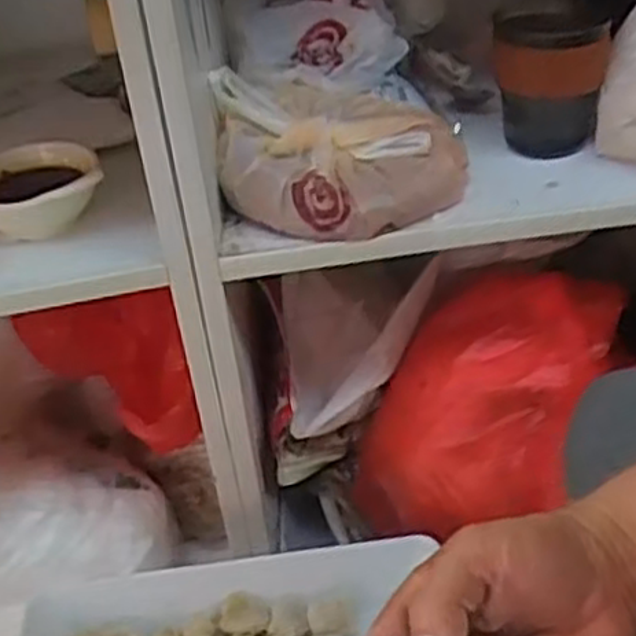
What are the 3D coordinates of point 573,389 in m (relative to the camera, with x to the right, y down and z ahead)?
(0.211, 0.059, 0.777)

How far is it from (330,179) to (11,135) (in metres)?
0.280

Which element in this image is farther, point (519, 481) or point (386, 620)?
point (519, 481)

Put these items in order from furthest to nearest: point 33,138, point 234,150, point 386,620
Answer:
point 33,138, point 234,150, point 386,620

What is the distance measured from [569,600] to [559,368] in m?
0.402

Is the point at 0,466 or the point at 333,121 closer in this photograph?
the point at 333,121

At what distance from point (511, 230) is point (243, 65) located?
0.234 m

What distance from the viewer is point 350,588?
2.390 ft

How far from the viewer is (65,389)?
1057mm

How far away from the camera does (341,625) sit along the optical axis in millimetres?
713

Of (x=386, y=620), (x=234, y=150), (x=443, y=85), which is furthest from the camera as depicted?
(x=443, y=85)

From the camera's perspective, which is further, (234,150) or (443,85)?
(443,85)

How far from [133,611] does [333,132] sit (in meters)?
0.390

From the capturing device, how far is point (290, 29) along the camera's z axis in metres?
0.710

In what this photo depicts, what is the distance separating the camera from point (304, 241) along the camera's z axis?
2.198 ft

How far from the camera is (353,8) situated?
2.359ft

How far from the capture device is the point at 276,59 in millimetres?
716

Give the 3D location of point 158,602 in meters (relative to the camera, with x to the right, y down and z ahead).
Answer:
(-0.121, 0.216, 0.730)

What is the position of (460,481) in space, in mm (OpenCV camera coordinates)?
(116, 132, 769)

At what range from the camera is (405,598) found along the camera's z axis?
1.343ft

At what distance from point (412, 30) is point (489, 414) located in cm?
32.5

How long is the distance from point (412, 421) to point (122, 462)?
32.0 cm

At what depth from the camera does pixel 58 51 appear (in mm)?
974
